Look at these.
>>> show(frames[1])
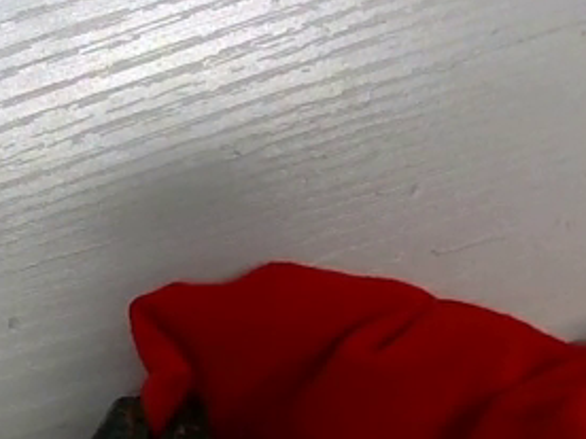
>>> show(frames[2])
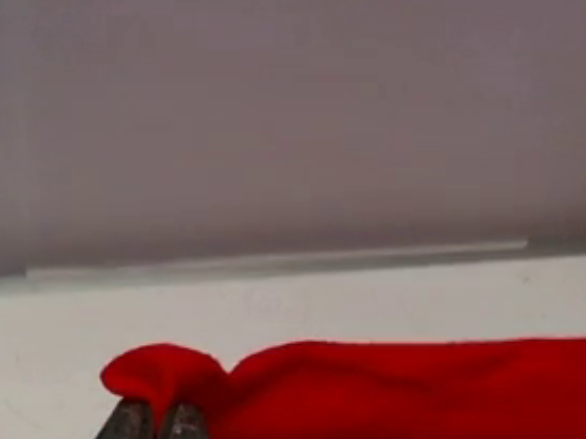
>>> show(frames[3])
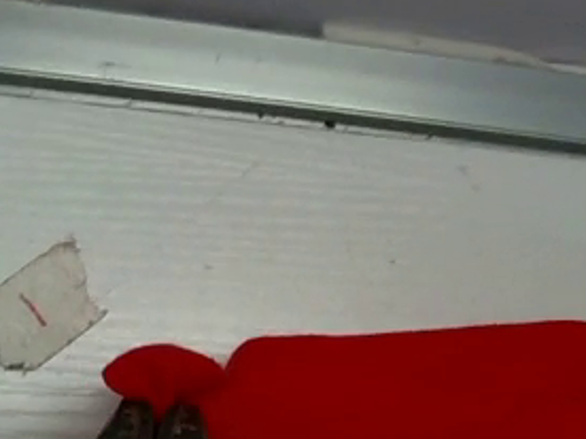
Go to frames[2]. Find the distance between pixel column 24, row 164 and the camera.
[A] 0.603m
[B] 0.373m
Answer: A
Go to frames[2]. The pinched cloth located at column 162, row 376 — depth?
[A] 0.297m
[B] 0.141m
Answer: B
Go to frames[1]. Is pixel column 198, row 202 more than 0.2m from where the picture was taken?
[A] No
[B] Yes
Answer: A
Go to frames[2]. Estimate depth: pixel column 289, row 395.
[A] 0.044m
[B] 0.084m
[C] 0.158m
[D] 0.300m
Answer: C
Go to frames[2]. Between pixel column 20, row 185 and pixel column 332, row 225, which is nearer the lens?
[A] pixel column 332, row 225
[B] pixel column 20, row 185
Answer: B
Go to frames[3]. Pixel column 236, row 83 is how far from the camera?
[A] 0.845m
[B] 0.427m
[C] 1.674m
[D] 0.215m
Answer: D
